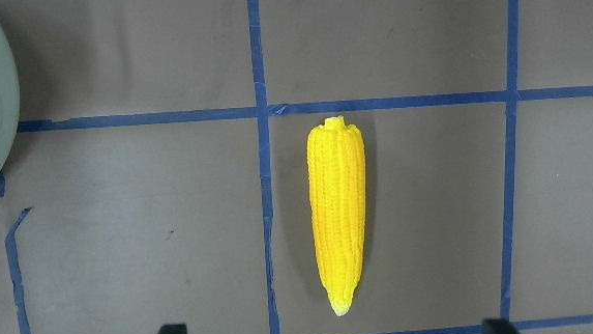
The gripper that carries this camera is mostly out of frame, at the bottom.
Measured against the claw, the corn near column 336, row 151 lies right.
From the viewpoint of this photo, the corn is 419 millimeters away.
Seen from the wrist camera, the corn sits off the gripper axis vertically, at 37 millimeters up.
